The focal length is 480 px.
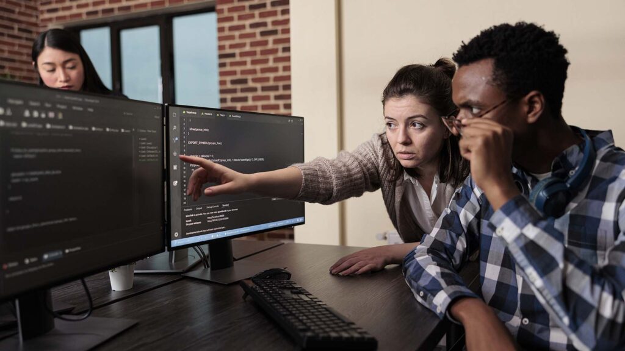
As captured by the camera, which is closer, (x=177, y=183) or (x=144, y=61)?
(x=177, y=183)

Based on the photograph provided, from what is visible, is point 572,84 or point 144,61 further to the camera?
point 144,61

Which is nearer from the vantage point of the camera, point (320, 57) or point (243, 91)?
point (320, 57)

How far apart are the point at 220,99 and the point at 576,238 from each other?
331 cm

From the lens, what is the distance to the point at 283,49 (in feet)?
12.2

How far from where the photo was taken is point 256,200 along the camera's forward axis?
1.47 meters

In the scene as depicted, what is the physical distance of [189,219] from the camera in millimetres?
1271

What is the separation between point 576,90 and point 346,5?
4.65ft

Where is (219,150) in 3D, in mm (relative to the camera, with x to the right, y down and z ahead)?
(-258, -70, 1333)

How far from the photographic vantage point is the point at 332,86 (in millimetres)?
3041

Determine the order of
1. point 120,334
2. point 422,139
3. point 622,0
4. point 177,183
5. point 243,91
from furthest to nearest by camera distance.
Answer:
point 243,91
point 622,0
point 422,139
point 177,183
point 120,334

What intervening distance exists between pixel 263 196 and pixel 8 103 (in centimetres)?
82

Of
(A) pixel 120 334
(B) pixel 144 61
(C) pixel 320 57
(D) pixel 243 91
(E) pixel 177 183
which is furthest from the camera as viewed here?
(B) pixel 144 61

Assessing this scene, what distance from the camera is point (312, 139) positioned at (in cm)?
309

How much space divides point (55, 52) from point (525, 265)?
2470 millimetres

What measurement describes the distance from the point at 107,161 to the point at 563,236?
90 cm

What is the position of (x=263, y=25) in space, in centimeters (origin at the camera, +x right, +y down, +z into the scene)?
(-38, -117, 375)

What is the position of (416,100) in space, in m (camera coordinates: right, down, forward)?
(0.35, -0.25, 1.60)

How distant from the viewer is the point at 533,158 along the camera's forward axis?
1.10 metres

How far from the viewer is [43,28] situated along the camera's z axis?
15.5 ft

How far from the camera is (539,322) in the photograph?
108cm

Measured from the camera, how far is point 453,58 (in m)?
1.18

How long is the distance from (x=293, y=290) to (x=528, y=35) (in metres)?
0.78
